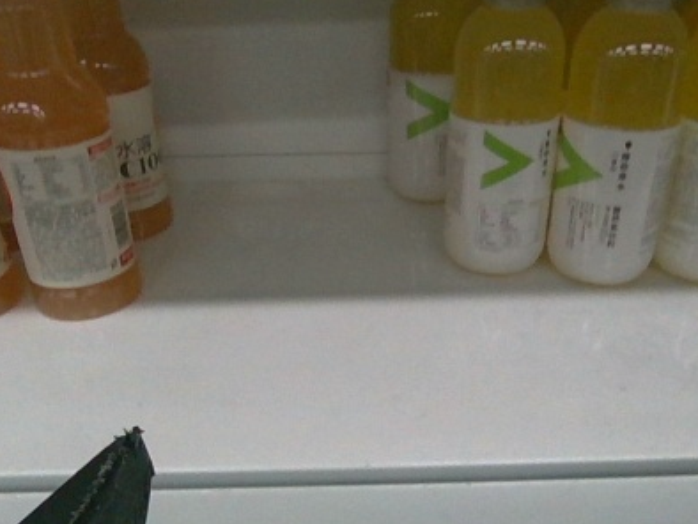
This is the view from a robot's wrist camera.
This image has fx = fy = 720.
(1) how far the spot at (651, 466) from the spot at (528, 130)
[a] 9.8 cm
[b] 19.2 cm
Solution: b
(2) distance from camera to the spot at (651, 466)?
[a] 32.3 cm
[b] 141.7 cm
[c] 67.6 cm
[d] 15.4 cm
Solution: a
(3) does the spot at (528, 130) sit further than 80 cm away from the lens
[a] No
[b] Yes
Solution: a
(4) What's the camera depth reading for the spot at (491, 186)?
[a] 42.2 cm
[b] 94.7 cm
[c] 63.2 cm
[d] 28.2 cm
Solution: a
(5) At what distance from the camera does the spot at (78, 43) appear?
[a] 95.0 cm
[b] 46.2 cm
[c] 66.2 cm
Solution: b
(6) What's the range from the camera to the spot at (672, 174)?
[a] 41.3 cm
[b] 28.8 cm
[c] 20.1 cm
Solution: a
